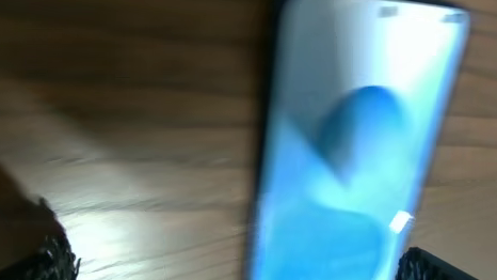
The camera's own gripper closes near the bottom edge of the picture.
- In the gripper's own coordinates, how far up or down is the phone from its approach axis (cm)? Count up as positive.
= 5
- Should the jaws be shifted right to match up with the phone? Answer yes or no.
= yes
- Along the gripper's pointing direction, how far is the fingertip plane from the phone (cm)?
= 4
